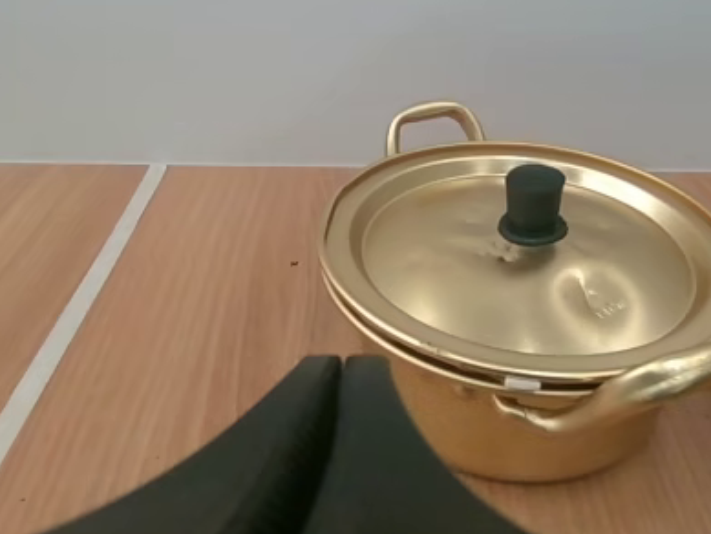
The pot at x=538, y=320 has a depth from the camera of 24cm.
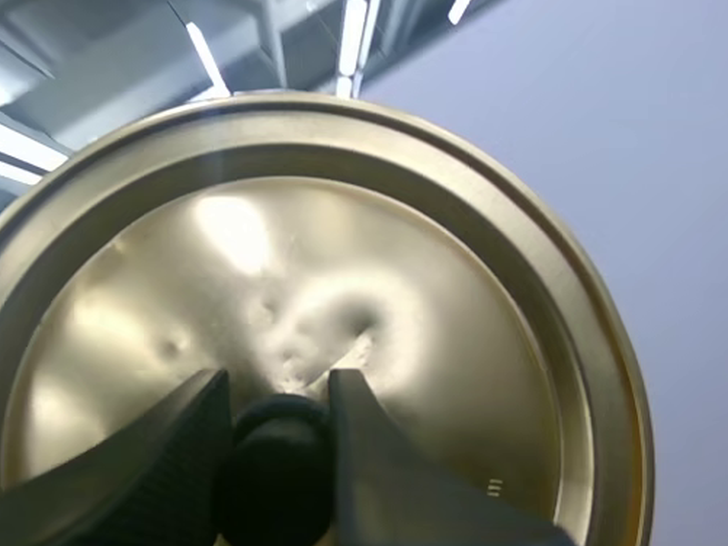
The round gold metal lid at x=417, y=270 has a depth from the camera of 15cm.
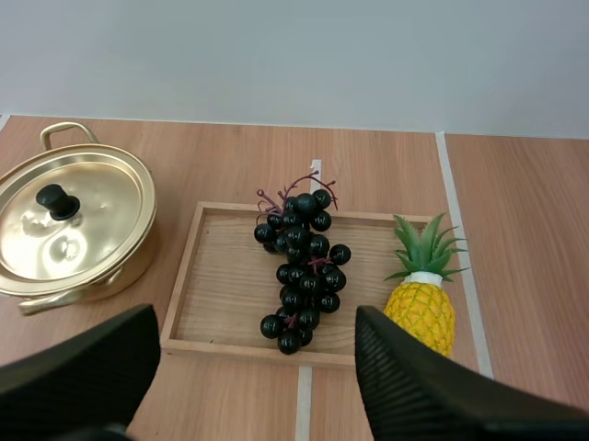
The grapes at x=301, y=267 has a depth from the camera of 34cm.
